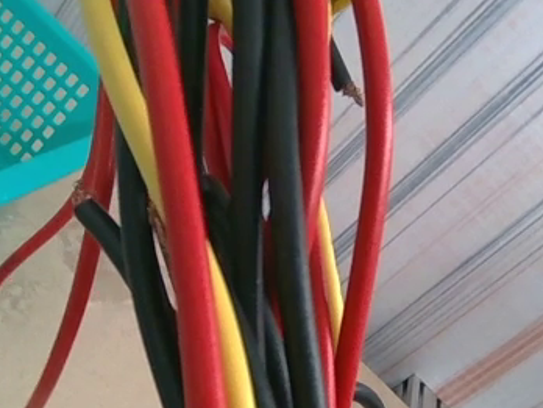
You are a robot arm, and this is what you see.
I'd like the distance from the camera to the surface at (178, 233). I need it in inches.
2.2

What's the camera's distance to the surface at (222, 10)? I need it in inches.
3.0

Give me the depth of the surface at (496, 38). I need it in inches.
23.9

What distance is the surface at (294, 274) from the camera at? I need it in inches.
2.5

